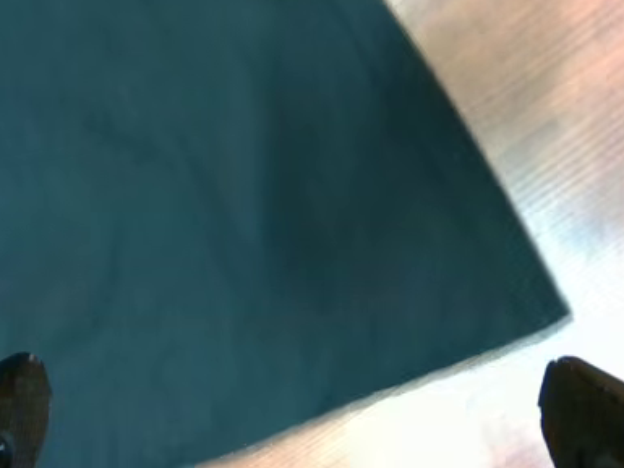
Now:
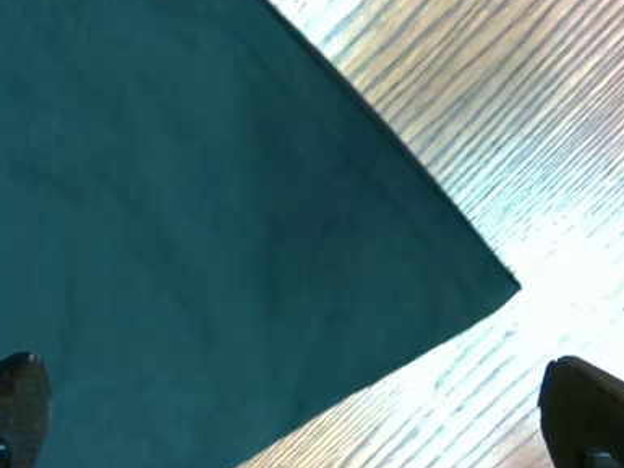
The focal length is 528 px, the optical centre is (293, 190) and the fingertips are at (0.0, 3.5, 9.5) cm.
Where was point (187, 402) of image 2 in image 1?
[214, 375]
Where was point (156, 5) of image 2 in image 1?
out of view
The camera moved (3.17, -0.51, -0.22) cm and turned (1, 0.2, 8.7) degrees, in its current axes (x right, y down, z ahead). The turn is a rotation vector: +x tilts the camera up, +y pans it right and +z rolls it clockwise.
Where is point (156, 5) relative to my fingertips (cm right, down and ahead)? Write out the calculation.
In image 1: out of view, so can't triangulate
Depth ≈ 22.8 cm
Right of the camera = (x − centre x) × depth / focal length = (156 − 293) × 22.8 / 528 = -5.9 cm
Down from the camera = (y − centre y) × depth / focal length = (5 − 190) × 22.8 / 528 = -8.0 cm
Offset = (right, down, depth) − fingertips = (-5.9, -8.0, 22.8) − (0.0, 3.5, 9.5) = (-5.9, -11.5, 13.3) cm
Between the fingers? no
